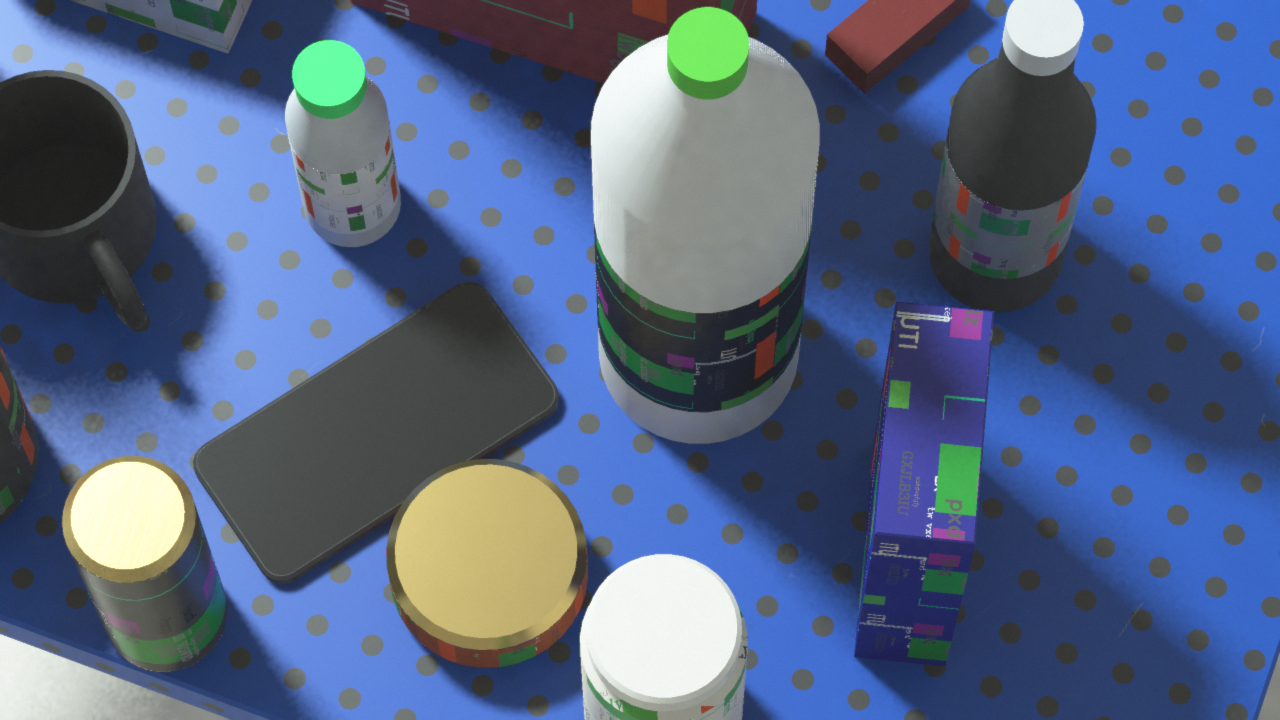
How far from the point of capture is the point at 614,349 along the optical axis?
164.6 cm

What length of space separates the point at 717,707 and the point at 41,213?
403 mm

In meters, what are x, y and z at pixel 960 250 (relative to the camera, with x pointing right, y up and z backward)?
(0.138, 0.047, -1.675)

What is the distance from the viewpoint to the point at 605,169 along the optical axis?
1.489 meters

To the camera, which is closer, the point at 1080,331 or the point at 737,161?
the point at 737,161

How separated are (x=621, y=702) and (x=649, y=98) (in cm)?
25.0

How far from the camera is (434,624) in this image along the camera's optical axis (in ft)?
5.365

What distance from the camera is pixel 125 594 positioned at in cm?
155.8

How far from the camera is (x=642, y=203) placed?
148.1 centimetres

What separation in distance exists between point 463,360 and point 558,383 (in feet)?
0.141

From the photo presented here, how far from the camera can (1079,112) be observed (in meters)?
1.579

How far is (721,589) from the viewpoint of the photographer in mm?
1546

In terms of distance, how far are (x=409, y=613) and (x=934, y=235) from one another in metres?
0.284

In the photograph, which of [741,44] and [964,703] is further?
[964,703]

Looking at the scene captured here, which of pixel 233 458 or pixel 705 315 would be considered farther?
pixel 233 458

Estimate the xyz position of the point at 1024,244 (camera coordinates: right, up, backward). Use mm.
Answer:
(162, 49, -1649)

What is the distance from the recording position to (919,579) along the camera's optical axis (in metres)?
1.556
